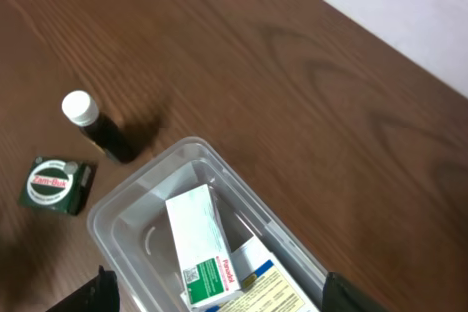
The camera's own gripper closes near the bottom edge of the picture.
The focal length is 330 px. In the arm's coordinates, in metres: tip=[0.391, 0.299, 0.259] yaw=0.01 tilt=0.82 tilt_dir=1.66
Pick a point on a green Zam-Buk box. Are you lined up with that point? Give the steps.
Green Zam-Buk box: at (55, 188)
Spot straight below the gripper: (243, 306)
Gap right in the picture ~ -0.217 m
Gap up in the picture ~ 0.128 m
Picture right, in the arm's axes = (cos(yaw), sin(yaw)) = (cos(0.01), sin(0.01)) = (1.000, 0.010)
Picture up, in the arm's axes = (-sin(yaw), cos(yaw)) = (-0.010, 1.000)
Move = gap right * picture right + gap up * picture up = -0.217 * (1.000, 0.010) + 0.128 * (-0.010, 1.000) = (-0.218, 0.126) m
Goal = tip + move = (0.391, 0.299) + (-0.218, 0.126) = (0.173, 0.425) m
Length of the move = sqrt((-0.218)**2 + 0.126**2) = 0.252 m
Lined up (within 0.02 m)? 0.252 >= 0.02, so no
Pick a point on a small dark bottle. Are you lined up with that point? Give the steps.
Small dark bottle: at (95, 124)
Spot straight below the gripper: (243, 306)
Gap right in the picture ~ -0.143 m
Gap up in the picture ~ 0.170 m
Picture right, in the arm's axes = (cos(yaw), sin(yaw)) = (cos(0.01), sin(0.01)) = (1.000, 0.010)
Picture up, in the arm's axes = (-sin(yaw), cos(yaw)) = (-0.010, 1.000)
Move = gap right * picture right + gap up * picture up = -0.143 * (1.000, 0.010) + 0.170 * (-0.010, 1.000) = (-0.145, 0.169) m
Goal = tip + move = (0.391, 0.299) + (-0.145, 0.169) = (0.246, 0.468) m
Length of the move = sqrt((-0.145)**2 + 0.169**2) = 0.223 m
Lined up (within 0.02 m)? 0.223 >= 0.02, so no
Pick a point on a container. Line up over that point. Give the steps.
Container: at (128, 223)
Spot straight below the gripper: (243, 306)
Gap right in the picture ~ -0.119 m
Gap up in the picture ~ 0.082 m
Picture right, in the arm's axes = (cos(yaw), sin(yaw)) = (cos(0.01), sin(0.01)) = (1.000, 0.010)
Picture up, in the arm's axes = (-sin(yaw), cos(yaw)) = (-0.010, 1.000)
Move = gap right * picture right + gap up * picture up = -0.119 * (1.000, 0.010) + 0.082 * (-0.010, 1.000) = (-0.120, 0.081) m
Goal = tip + move = (0.391, 0.299) + (-0.120, 0.081) = (0.271, 0.380) m
Length of the move = sqrt((-0.120)**2 + 0.081**2) = 0.145 m
Lined up to begin with (within 0.02 m)? 0.145 >= 0.02, so no
